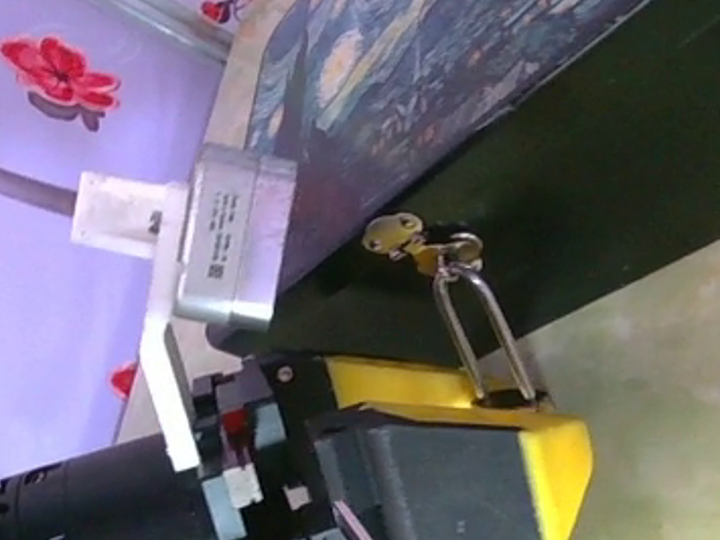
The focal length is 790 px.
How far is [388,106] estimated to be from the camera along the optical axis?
0.253 m

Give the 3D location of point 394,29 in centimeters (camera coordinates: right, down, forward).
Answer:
(1.2, -8.0, 27.2)

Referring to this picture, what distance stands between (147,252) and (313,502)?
0.274 ft

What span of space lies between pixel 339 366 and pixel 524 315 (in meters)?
0.087

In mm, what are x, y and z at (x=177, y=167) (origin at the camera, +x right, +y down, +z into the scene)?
(-202, -112, 916)

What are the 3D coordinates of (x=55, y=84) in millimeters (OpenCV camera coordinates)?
(-314, -191, 868)

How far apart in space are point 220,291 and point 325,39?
178mm

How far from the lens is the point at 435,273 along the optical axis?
0.247 meters

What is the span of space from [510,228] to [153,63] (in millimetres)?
784

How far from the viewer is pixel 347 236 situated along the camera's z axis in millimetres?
244

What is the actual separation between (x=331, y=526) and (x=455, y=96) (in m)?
0.117

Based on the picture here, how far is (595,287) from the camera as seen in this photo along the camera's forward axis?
25.5cm

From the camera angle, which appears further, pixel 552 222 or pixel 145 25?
pixel 145 25

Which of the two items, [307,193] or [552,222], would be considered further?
[307,193]

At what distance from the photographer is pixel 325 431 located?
0.176 meters

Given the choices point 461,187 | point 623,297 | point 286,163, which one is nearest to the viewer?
point 286,163

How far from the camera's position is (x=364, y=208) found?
0.241 meters

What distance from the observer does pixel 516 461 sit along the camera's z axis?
177mm

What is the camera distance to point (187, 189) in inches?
7.38

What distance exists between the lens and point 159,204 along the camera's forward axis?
0.207 meters

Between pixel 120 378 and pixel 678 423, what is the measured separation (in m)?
0.695

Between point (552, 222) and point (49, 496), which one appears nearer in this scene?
point (49, 496)

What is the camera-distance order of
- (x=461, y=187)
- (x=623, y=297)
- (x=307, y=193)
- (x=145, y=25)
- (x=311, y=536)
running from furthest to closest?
(x=145, y=25) → (x=307, y=193) → (x=623, y=297) → (x=461, y=187) → (x=311, y=536)
